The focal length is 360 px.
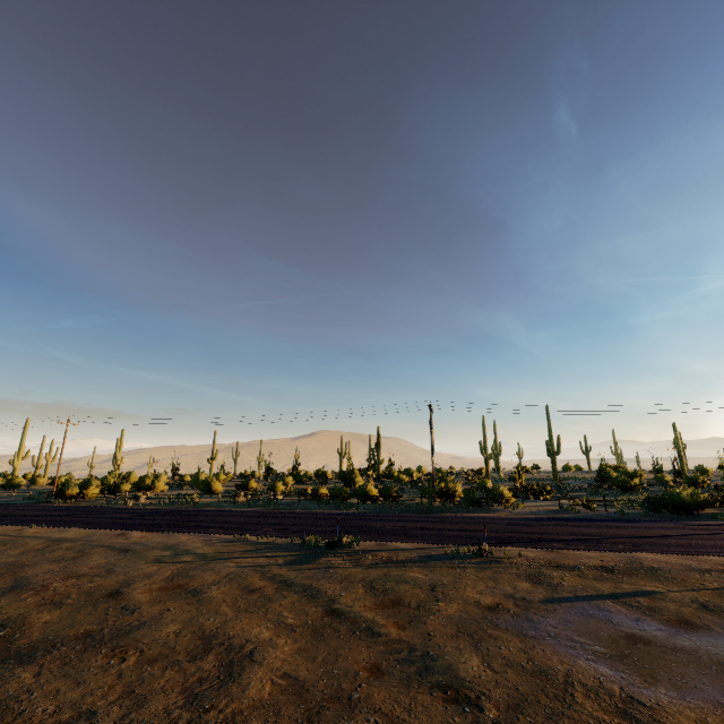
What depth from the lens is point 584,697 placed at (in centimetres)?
621

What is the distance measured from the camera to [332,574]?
41.9 ft

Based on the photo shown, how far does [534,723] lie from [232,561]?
39.0 feet

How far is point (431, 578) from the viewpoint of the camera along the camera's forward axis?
12.1 m

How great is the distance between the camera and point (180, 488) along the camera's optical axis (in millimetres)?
47125

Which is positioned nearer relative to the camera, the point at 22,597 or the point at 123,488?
the point at 22,597

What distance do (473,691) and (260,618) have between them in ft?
18.4

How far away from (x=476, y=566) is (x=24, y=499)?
154ft

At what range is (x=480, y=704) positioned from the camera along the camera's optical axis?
6.11 meters

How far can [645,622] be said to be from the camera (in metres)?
8.90

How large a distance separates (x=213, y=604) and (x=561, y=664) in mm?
8880

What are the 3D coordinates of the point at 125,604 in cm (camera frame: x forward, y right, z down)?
(1045, -684, 701)

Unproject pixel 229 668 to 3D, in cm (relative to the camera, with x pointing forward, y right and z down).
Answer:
(729, -268, 616)

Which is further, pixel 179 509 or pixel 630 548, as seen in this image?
pixel 179 509

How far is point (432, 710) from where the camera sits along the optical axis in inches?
235

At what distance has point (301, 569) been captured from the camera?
13.4 metres

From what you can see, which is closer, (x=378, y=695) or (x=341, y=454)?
(x=378, y=695)

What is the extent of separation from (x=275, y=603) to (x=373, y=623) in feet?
10.3

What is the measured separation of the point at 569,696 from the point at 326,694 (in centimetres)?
423

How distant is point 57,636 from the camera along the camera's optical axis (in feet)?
28.6

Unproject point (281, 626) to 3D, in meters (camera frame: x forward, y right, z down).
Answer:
(9.02, -2.01, 6.58)

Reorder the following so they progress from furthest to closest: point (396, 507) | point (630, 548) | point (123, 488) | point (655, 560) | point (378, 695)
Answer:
point (123, 488) > point (396, 507) > point (630, 548) > point (655, 560) > point (378, 695)

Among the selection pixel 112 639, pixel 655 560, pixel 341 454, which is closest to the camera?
pixel 112 639
